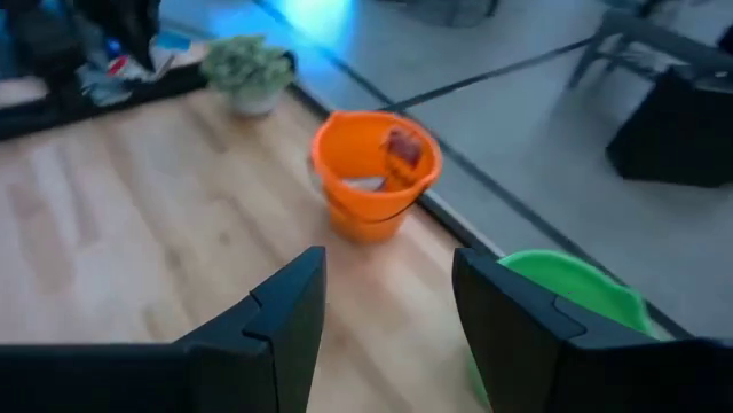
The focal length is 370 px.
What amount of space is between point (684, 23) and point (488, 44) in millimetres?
1272

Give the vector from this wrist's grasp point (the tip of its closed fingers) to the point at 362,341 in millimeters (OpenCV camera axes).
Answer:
(-13, 146, 341)

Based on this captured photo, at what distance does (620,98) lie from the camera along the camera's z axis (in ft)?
8.912

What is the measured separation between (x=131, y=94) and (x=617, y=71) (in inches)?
137.79

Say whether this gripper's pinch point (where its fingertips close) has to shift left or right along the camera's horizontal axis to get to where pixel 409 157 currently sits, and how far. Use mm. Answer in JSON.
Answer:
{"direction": "right", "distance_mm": 55}

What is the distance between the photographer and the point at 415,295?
50.0 centimetres

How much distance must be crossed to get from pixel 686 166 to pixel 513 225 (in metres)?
1.111

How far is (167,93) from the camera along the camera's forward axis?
725mm

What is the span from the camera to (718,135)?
1.839 metres

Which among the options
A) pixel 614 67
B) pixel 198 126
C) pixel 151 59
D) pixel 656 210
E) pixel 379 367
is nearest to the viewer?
pixel 151 59

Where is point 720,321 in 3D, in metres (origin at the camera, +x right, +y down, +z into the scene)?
(1.481, 0.484, 1.535)

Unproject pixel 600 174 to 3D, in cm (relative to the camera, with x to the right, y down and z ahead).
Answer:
(134.2, -17.2, 210.3)

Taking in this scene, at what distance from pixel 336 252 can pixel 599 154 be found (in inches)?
89.34

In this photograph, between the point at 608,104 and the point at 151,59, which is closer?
the point at 151,59

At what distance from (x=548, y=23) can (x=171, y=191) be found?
4.050 m

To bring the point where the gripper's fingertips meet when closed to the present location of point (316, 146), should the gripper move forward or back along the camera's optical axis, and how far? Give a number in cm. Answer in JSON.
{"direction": "forward", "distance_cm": 36.4}

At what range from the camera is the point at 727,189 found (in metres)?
2.125

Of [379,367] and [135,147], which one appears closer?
[379,367]

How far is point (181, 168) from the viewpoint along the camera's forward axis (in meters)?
0.607

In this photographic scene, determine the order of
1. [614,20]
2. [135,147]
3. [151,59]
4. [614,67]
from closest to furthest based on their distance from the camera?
[151,59], [135,147], [614,20], [614,67]

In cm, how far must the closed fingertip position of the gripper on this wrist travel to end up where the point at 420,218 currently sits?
49.0

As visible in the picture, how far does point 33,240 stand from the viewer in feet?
1.602

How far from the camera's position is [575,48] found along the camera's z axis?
10.728ft

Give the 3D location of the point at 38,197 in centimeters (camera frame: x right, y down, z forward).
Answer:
(-47.3, -1.1, 53.4)

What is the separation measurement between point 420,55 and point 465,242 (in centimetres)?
258.6

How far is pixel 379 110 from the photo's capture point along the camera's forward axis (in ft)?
7.466

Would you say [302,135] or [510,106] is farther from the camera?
[510,106]
